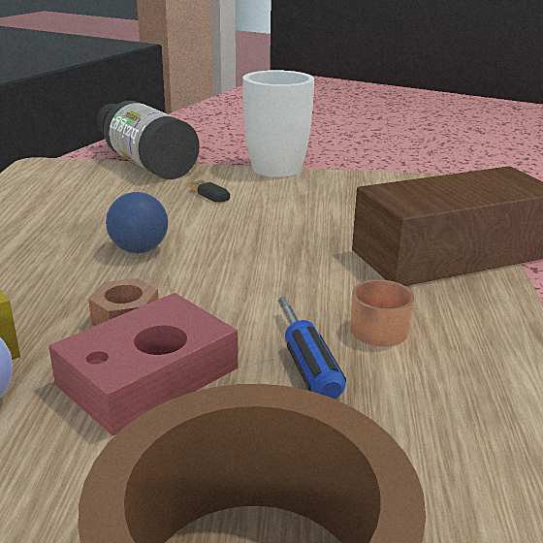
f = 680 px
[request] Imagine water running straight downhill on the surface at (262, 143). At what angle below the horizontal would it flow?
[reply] about 83°
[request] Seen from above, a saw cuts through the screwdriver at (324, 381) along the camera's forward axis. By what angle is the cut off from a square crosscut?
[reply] about 76°
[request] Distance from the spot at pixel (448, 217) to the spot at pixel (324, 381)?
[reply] about 150 millimetres
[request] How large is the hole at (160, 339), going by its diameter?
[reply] about 25 millimetres
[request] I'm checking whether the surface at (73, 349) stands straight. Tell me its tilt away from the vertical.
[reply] about 90°
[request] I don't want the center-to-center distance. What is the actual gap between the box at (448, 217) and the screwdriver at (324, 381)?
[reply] about 72 millimetres
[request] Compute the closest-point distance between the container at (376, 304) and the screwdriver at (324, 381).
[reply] about 23 millimetres
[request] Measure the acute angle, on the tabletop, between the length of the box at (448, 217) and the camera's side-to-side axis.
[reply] about 22°
